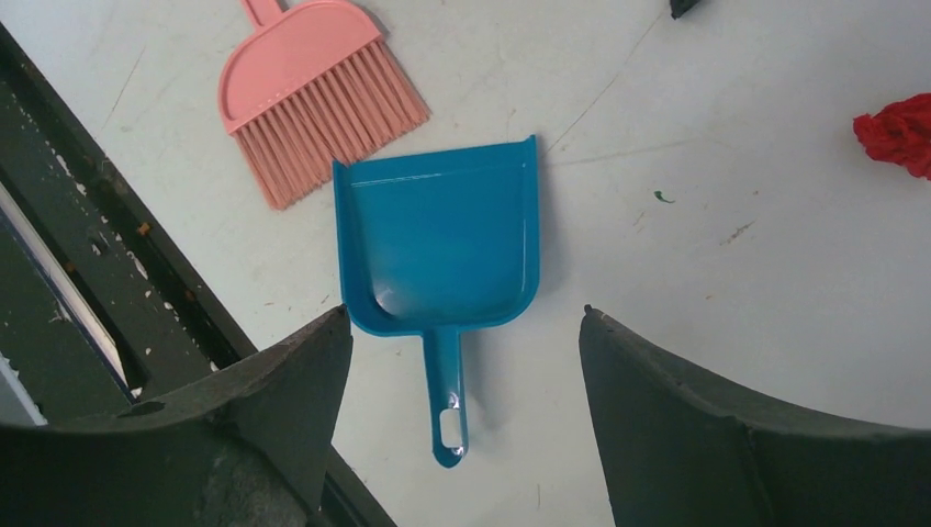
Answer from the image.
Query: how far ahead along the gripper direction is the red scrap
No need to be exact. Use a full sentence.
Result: Moving straight along its axis, the tool tip reaches the level of the red scrap after 13 cm.
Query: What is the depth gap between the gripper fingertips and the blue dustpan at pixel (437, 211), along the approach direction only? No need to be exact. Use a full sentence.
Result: The remaining forward travel before the fingers are even with the blue dustpan is 13 cm.
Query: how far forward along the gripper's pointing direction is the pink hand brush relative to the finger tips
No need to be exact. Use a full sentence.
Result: The axial distance from the jaws to the pink hand brush is 19 cm.
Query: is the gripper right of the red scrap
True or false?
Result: false
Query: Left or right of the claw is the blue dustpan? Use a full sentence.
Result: Horizontally, the blue dustpan is offset from the gripper to the left.
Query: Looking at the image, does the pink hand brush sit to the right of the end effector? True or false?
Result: false
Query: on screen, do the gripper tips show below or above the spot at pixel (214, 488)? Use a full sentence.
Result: In the image, the gripper tips are above the spot at pixel (214, 488).
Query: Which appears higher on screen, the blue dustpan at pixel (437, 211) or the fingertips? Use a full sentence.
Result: The blue dustpan at pixel (437, 211) is higher in the image.
